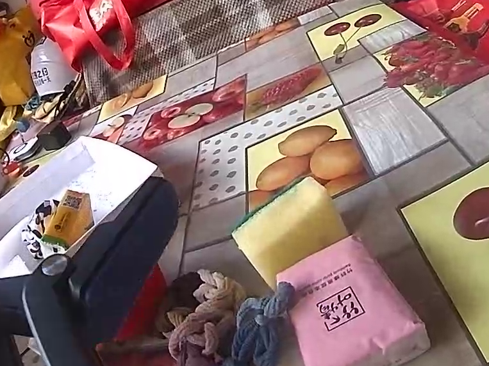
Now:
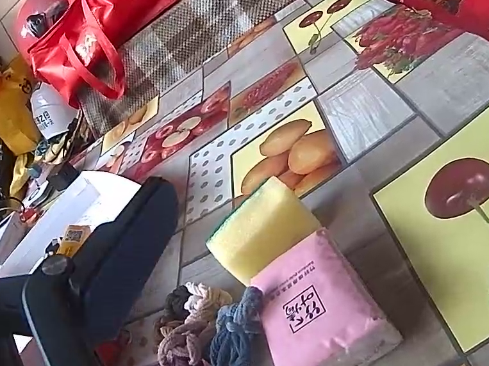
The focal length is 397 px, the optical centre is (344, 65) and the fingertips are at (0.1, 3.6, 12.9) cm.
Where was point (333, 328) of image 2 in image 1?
[372, 329]
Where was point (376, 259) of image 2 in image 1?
[404, 269]
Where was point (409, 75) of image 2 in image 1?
[442, 101]
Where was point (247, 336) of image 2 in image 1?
[277, 330]
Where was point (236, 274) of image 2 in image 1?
[258, 267]
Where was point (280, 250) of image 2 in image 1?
[311, 249]
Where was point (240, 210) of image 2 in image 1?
[272, 204]
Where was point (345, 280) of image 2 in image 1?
[384, 285]
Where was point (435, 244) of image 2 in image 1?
[462, 261]
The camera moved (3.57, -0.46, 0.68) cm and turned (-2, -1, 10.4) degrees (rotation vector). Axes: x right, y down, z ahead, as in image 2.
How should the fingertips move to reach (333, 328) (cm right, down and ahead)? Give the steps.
In image 1: (372, 329)
Lens distortion: too large to triangulate
Depth by eye ≈ 12.6 cm
Right of the camera ≈ -0.4 cm
Down from the camera ≈ 9.9 cm
From the fingertips = (right, down, depth) − fingertips = (-0.4, 9.9, 12.6) − (0.1, 3.6, 12.9) = (-0.5, 6.3, -0.3) cm
Between the fingers? no
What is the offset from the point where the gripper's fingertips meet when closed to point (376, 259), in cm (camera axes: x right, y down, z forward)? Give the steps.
In image 1: (404, 269)
Lens distortion: too large to triangulate
Depth by eye ≈ 18.1 cm
Right of the camera ≈ 1.6 cm
Down from the camera ≈ 9.7 cm
From the fingertips = (right, down, depth) − fingertips = (1.6, 9.7, 18.1) − (0.1, 3.6, 12.9) = (1.5, 6.1, 5.2) cm
Between the fingers? no
